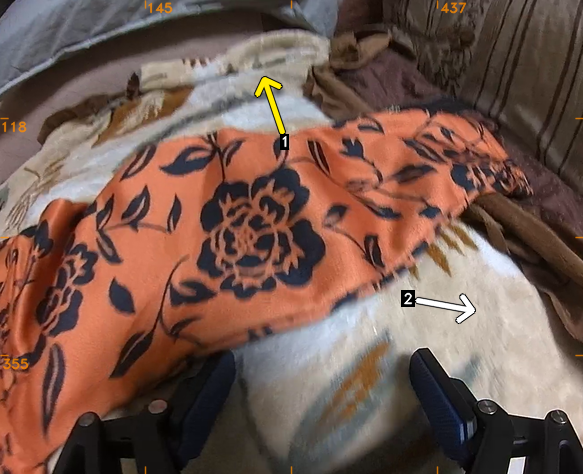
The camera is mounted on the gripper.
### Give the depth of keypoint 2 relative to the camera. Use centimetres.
Roughly 11.5 cm.

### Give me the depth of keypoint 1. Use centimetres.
Roughly 30.0 cm.

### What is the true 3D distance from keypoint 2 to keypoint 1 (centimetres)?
Roughly 32.3 cm.

